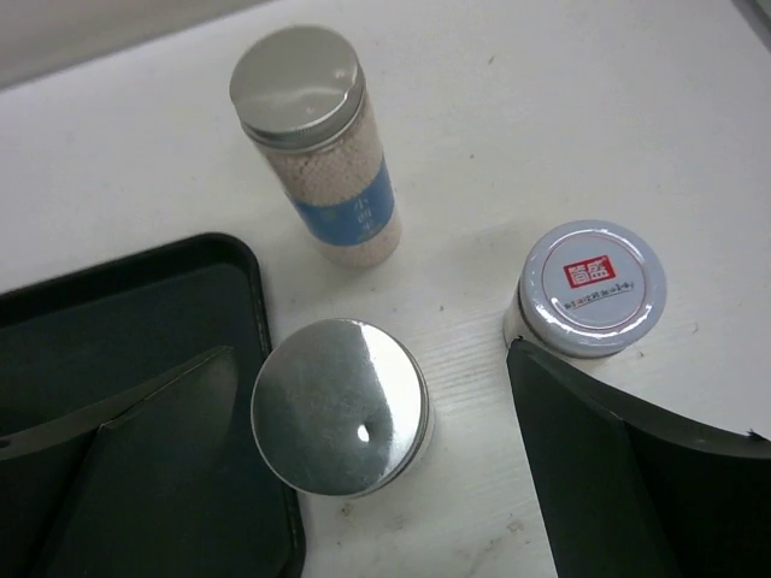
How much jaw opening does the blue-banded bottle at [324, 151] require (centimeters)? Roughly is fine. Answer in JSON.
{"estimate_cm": 5}
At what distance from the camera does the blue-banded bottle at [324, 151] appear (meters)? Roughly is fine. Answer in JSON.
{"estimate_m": 0.21}
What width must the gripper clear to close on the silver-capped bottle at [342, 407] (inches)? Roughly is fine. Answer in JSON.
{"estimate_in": 2}
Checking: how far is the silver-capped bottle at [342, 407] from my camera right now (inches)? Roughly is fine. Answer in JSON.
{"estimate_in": 6}
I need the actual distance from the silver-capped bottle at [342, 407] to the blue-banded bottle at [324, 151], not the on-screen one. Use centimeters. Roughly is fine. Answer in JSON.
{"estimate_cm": 11}
